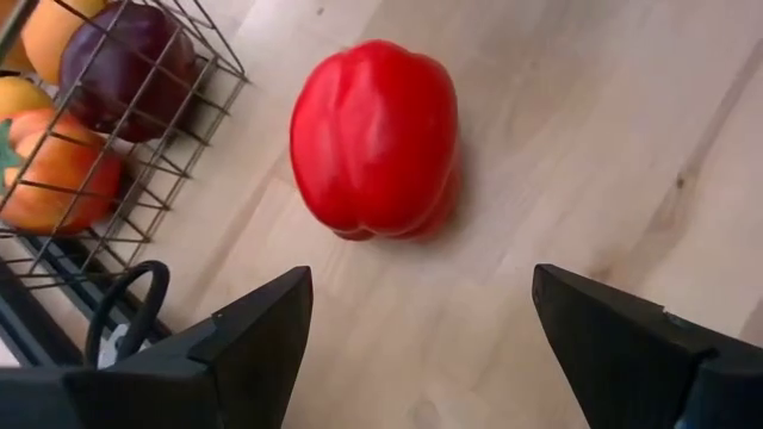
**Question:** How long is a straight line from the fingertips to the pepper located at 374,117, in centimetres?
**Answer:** 7.1 centimetres.

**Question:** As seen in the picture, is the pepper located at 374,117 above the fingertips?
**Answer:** Yes.

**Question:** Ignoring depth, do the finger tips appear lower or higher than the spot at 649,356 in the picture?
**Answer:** Higher.

